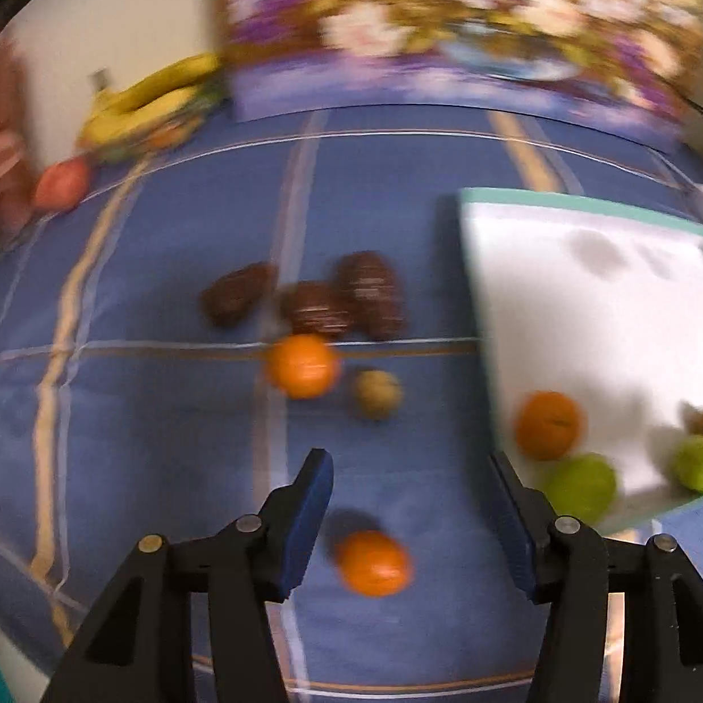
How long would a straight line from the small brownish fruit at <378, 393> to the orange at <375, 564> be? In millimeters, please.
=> About 87 millimeters
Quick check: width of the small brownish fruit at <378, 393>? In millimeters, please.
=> About 26 millimeters
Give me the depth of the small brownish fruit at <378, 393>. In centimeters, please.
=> About 18.2 centimeters
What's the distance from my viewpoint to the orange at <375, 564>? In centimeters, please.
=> About 14.2 centimeters
